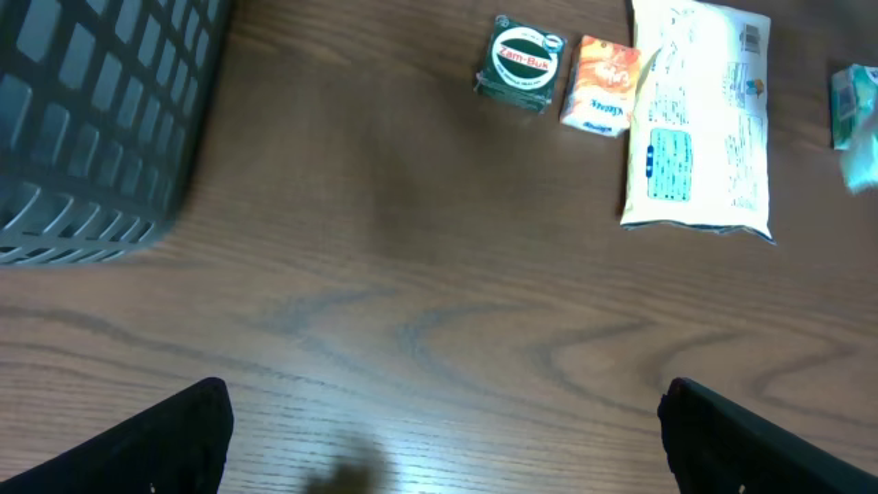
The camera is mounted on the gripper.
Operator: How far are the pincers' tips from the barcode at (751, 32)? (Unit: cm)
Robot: around 44.5 cm
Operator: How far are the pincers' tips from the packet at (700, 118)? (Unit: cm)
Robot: around 37.1 cm
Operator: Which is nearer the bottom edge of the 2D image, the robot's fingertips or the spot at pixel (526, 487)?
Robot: the spot at pixel (526, 487)
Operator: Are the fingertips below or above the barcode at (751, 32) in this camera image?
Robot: below
